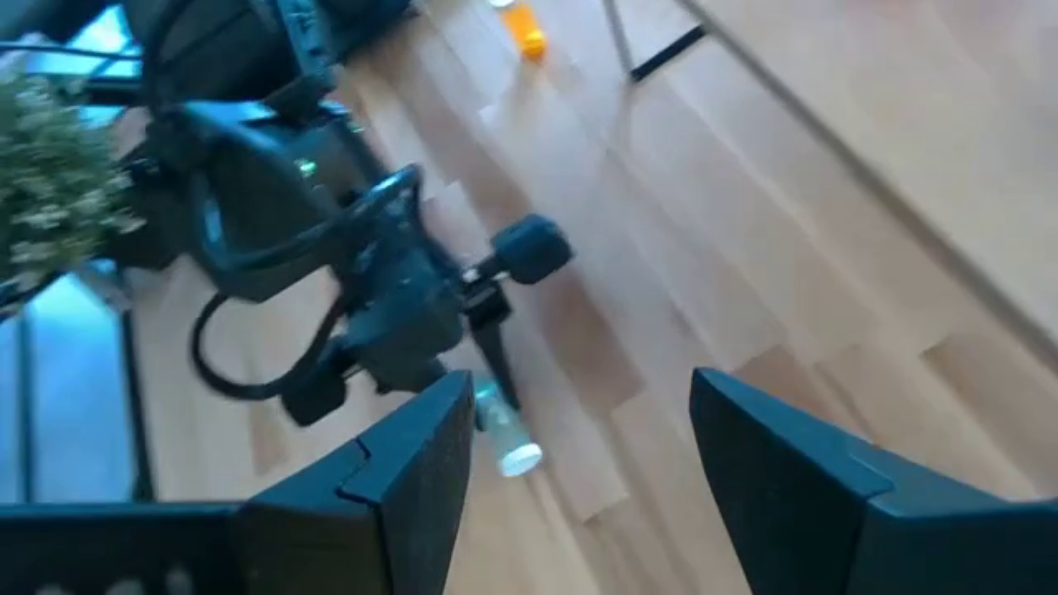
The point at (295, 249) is 7.3 inches above the work surface.
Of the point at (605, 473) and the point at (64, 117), the point at (605, 473) is lower.
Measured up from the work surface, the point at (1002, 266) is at 5.8 inches.
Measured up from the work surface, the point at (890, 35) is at 5.8 inches.
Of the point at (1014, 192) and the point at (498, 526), the point at (498, 526) is lower.
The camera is 13.5 inches above the work surface.
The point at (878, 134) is 5.8 inches above the work surface.
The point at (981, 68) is 5.8 inches above the work surface.
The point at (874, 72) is 5.8 inches above the work surface.
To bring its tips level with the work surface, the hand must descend 9.3 inches.
